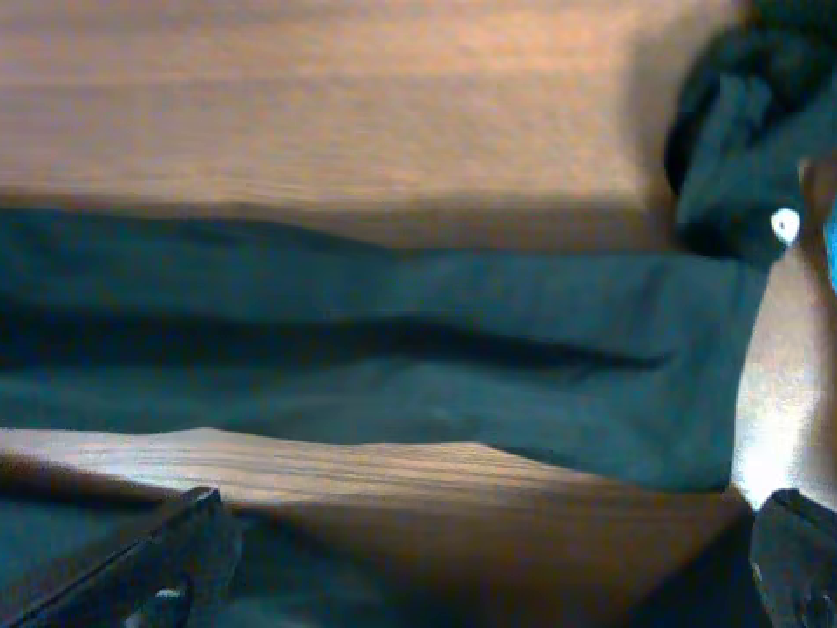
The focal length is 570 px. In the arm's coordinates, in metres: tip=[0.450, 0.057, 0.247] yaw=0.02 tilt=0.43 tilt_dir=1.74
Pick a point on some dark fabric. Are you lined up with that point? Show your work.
Dark fabric: at (135, 325)
Spot straight below the gripper: (521, 372)
Offset right in the image ~ -0.241 m
Offset up in the image ~ 0.025 m
Image right, in the arm's axes = (cos(yaw), sin(yaw)) = (cos(0.02), sin(0.02)) = (1.000, 0.020)
Image up, in the arm's axes = (-sin(yaw), cos(yaw)) = (-0.020, 1.000)
Move = offset right * image right + offset up * image up = -0.241 * (1.000, 0.020) + 0.025 * (-0.020, 1.000) = (-0.241, 0.020) m
Goal = tip + move = (0.450, 0.057) + (-0.241, 0.020) = (0.209, 0.077) m
Distance to move = sqrt((-0.241)**2 + 0.020**2) = 0.242 m
Lined up (within 0.02 m)? 0.242 >= 0.02, so no
